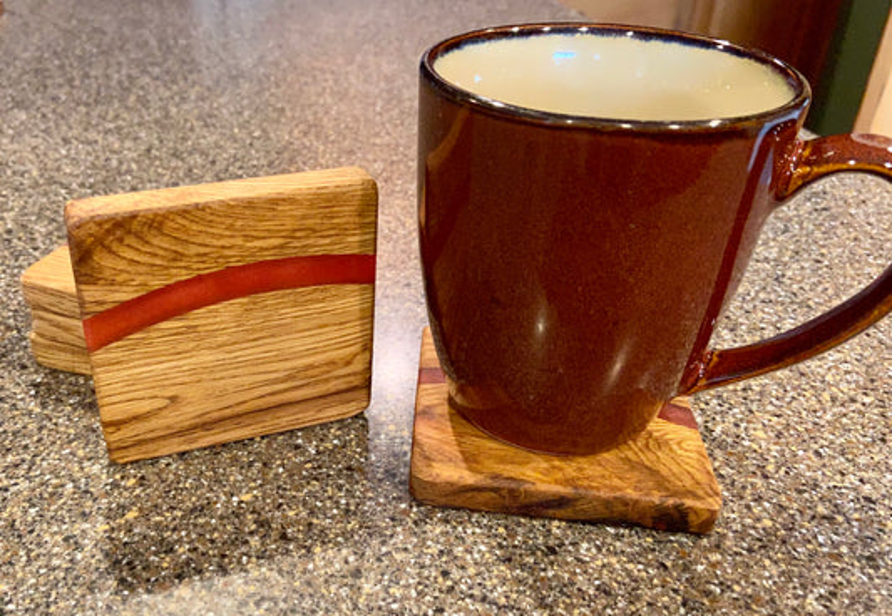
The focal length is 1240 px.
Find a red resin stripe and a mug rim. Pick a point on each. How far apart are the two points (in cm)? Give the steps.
Red resin stripe: pixel (225, 292), depth ≈ 36.8 cm
Mug rim: pixel (615, 123), depth ≈ 31.3 cm
Offset across the image ≈ 11.6 cm
Depth offset = 36.8 - 31.3 = 5.5 cm
Straight-line distance = √(offset across the image² + depth offset²) = √(11.6² + 5.5²) = 12.8 cm
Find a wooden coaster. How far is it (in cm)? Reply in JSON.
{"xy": [561, 481], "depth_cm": 37.2}
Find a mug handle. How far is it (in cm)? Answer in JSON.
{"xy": [839, 315], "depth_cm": 35.9}
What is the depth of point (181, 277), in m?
0.36
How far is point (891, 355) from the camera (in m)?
0.46
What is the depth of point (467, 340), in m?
0.37
